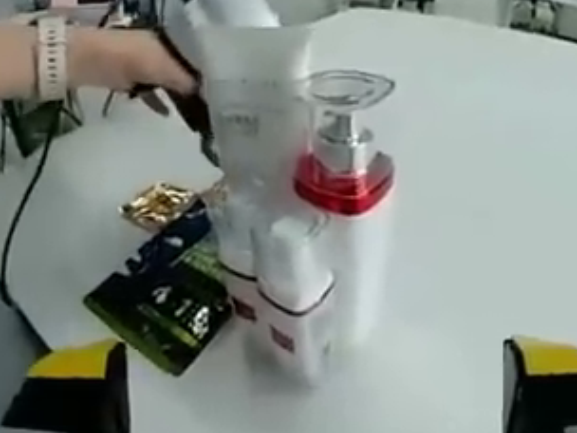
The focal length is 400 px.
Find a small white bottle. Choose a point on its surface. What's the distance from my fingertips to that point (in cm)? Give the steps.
Where the fingertips would meet: at (350, 331), depth ≈ 12.8 cm
Small white bottle: at (293, 272), depth ≈ 15.8 cm
Ahead = object depth - fingertip depth = 15.8 - 12.8 = 3.0 cm
Right of the fingertips ≈ -2.1 cm
Down from the fingertips ≈ -1.3 cm
Straight-line distance = √(ahead² + right² + down²) = √(3.0² + (-2.1)² + (-1.3)²) = 3.9 cm
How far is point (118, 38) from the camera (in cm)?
24.8
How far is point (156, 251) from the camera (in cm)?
30.6
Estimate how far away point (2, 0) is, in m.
3.673
